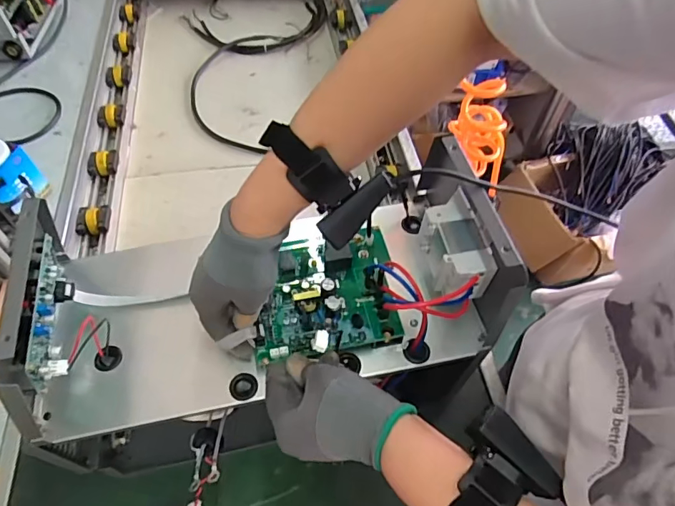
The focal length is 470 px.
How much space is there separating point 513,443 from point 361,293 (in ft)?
0.618

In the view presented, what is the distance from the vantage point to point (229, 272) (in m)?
0.371

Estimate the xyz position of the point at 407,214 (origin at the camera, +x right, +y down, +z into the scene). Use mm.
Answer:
(81, -46, 558)

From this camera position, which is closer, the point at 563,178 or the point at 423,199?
the point at 423,199

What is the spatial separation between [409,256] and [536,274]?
1.253 metres

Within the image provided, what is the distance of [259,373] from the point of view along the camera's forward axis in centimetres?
44.5

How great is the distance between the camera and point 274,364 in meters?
0.435

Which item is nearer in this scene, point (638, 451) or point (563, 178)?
point (638, 451)

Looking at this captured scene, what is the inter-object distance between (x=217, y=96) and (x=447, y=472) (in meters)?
1.087

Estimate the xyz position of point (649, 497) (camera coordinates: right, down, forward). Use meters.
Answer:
(0.164, 0.129, 0.256)

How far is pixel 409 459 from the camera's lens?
12.98 inches

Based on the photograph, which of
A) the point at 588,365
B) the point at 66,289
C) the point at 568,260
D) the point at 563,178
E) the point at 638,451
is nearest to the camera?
the point at 638,451

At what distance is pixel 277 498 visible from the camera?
0.551 metres

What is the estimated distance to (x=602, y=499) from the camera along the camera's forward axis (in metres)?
0.294

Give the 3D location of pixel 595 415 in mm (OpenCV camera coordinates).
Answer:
(183, 116, 343)

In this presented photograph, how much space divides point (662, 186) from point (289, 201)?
24.6cm

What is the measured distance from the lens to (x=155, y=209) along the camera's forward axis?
3.021 feet

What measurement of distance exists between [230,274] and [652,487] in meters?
0.297

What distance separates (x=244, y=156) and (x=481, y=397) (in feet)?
2.216

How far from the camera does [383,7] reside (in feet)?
4.153

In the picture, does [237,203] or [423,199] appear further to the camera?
[423,199]

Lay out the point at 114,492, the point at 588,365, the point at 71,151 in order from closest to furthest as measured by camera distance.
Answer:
the point at 588,365, the point at 114,492, the point at 71,151

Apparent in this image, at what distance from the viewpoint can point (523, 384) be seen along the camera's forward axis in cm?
44.8
